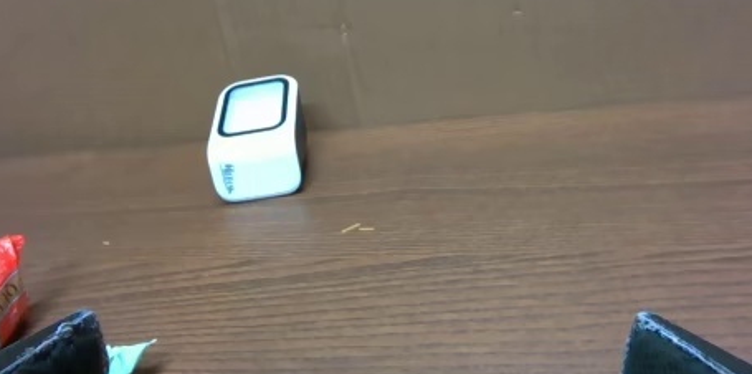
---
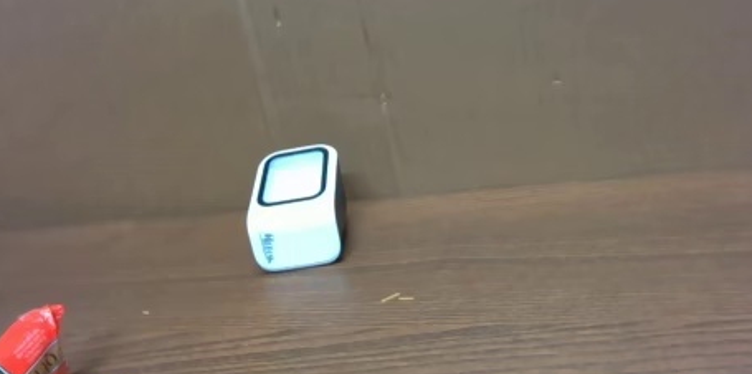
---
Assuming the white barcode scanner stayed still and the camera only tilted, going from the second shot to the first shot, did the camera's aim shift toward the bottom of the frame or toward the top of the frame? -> Toward the bottom of the frame.
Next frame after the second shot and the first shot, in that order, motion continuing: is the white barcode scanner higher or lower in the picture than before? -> Higher.
